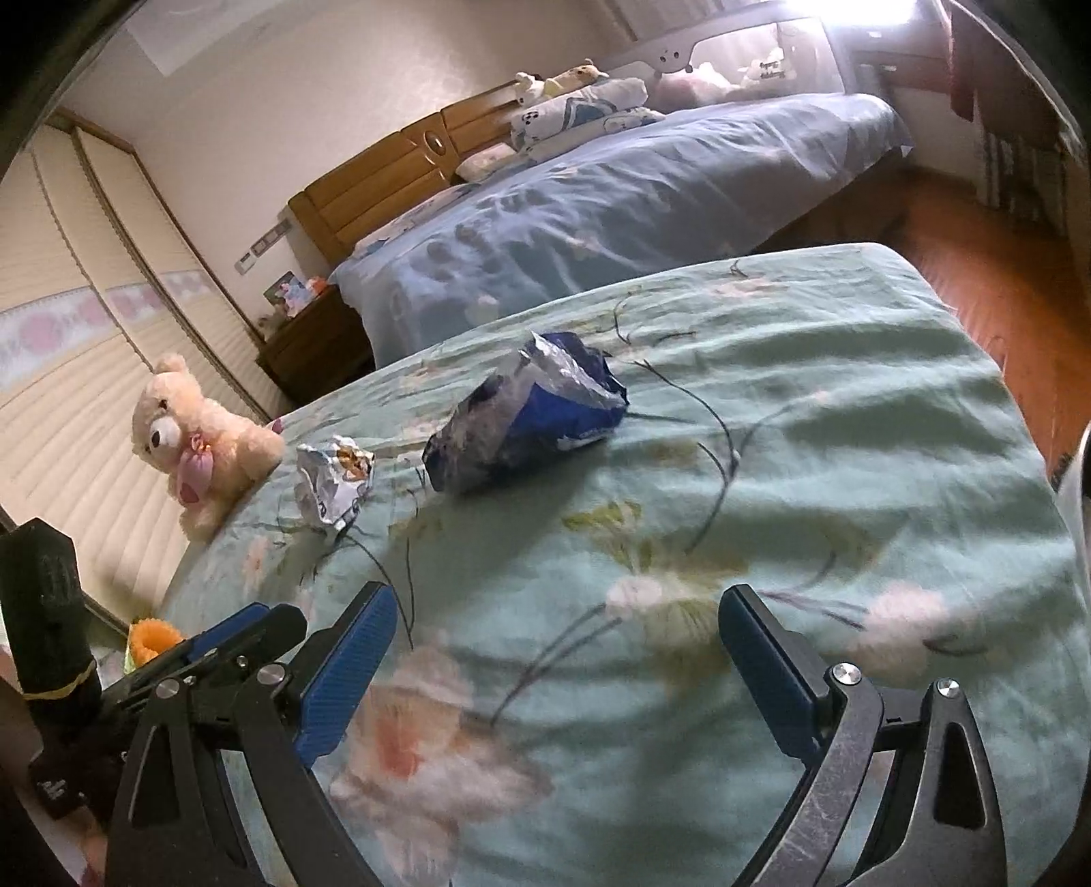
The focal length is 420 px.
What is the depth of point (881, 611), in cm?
9.0
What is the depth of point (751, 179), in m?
0.50
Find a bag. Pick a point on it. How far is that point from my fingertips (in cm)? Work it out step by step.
Where the fingertips would meet: pixel (557, 586), depth ≈ 12.9 cm
Bag: pixel (526, 410), depth ≈ 17.3 cm
Forward = object depth − fingertip depth = 17.3 − 12.9 = 4.4 cm
Right of the fingertips ≈ -1.2 cm
Down from the fingertips ≈ -6.1 cm
Total distance = √(forward² + right² + down²) = √(4.4² + (-1.2)² + (-6.1)²) = 7.6 cm
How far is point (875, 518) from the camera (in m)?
0.11
